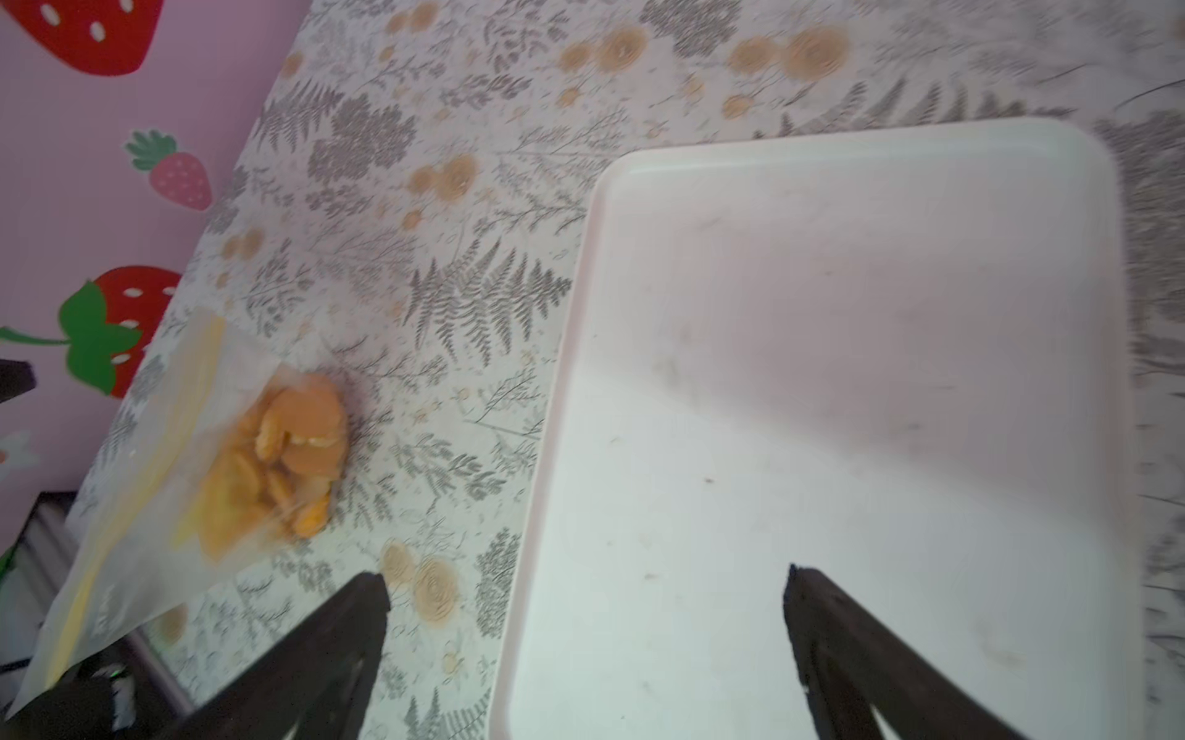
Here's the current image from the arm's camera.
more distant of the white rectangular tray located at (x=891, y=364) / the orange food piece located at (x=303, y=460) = orange food piece
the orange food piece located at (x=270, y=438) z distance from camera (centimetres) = 29.9
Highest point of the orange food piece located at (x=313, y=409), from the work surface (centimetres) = 6.0
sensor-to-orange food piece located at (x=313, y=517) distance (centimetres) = 32.4
